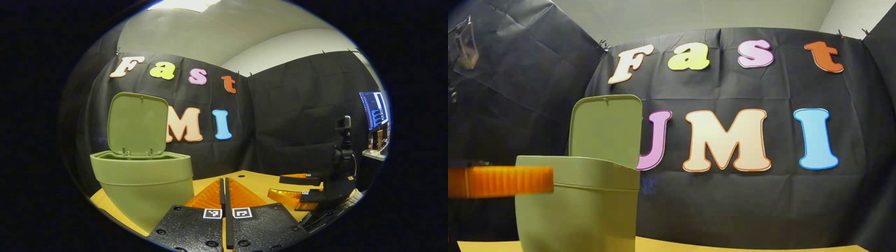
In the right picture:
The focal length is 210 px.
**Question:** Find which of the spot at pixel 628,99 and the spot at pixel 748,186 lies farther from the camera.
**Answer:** The spot at pixel 748,186

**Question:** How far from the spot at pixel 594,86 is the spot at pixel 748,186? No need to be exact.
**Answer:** 129 cm

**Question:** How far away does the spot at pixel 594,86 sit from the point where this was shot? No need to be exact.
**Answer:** 145 cm

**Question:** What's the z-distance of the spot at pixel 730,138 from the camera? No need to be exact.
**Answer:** 88 cm

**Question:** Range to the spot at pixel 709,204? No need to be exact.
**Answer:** 80 cm

